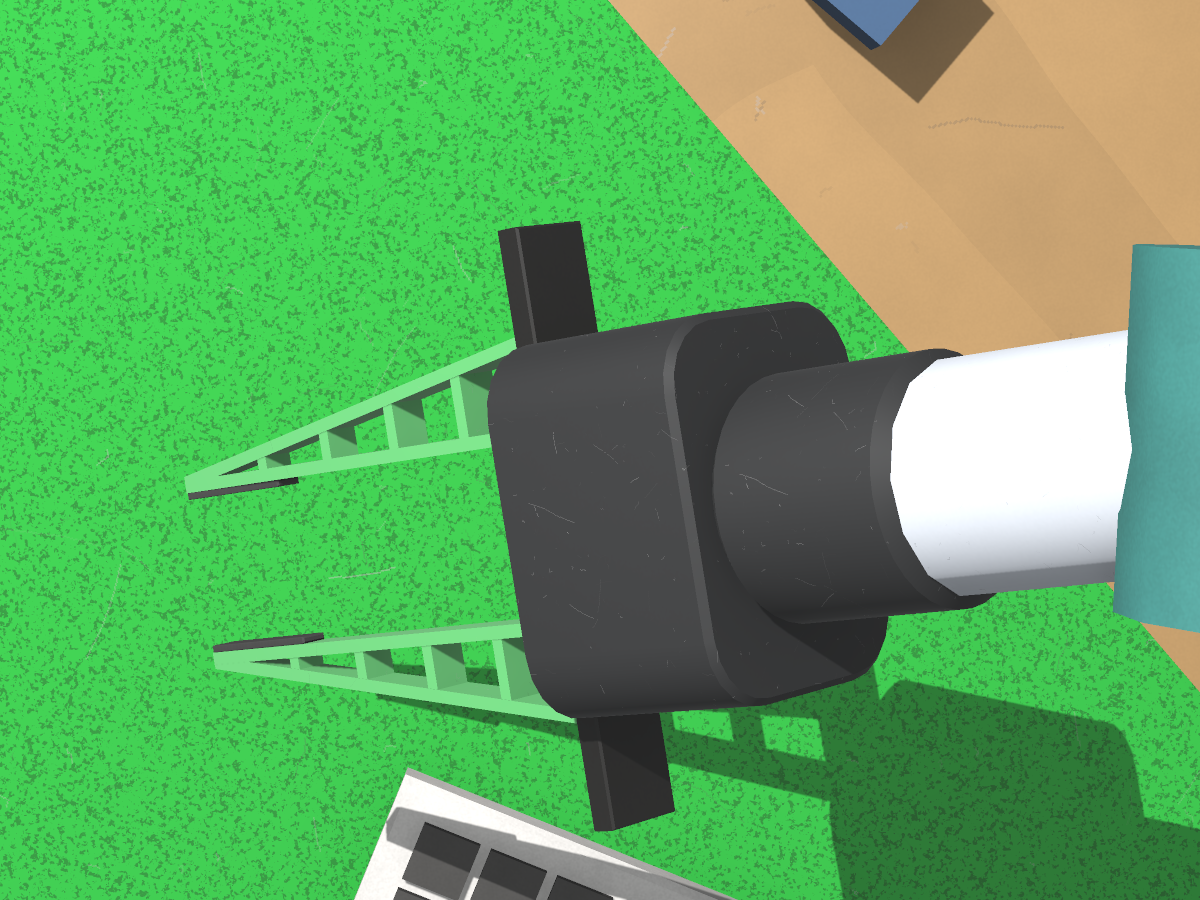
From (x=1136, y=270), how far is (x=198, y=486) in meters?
0.270

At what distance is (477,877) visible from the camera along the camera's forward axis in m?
0.847

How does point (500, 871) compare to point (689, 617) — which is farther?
point (500, 871)

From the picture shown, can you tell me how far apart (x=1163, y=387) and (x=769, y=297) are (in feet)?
1.053

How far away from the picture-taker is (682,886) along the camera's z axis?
0.849m

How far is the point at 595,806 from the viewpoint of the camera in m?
0.654

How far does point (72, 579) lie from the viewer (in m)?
0.854

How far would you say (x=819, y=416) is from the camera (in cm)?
59.1

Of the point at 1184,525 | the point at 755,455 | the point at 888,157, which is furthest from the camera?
the point at 888,157

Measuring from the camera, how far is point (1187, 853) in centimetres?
86.1

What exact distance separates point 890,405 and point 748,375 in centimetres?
4.5

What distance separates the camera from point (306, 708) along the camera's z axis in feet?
2.813

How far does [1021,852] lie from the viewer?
2.823ft

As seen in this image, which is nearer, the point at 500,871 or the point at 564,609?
the point at 564,609

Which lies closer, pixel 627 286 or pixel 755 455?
pixel 755 455

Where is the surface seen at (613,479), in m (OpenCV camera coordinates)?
(0.003, 0.006, 0.614)

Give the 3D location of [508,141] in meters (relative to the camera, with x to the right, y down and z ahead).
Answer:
(-0.024, -0.082, 0.844)

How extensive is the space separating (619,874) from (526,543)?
23.6 centimetres

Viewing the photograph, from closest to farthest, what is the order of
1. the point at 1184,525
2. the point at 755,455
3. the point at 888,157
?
the point at 1184,525, the point at 755,455, the point at 888,157

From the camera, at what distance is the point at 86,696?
33.75 inches

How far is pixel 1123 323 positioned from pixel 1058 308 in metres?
0.018

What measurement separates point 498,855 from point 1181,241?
244 mm

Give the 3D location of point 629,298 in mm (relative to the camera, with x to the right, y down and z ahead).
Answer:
(8, -40, 848)
